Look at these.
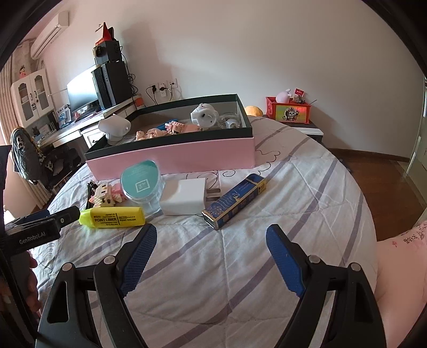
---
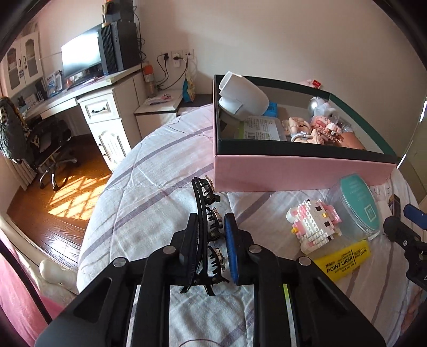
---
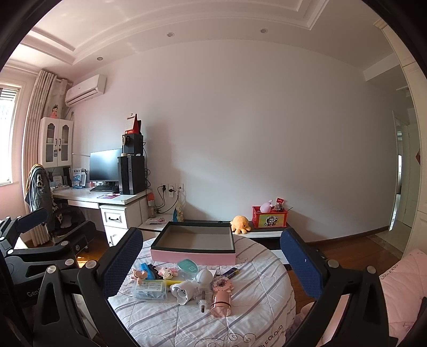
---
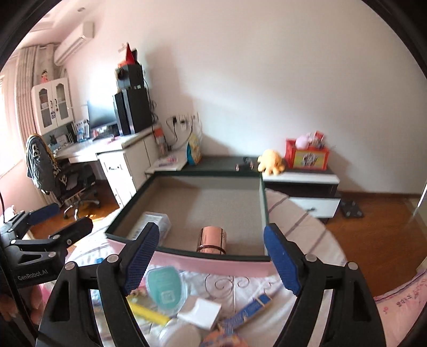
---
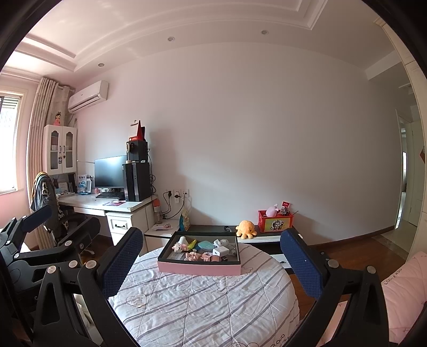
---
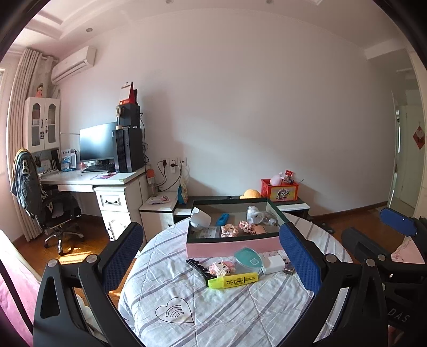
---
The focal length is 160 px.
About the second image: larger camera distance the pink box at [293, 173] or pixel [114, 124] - pixel [114, 124]
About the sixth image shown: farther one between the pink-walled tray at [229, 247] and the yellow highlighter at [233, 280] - the pink-walled tray
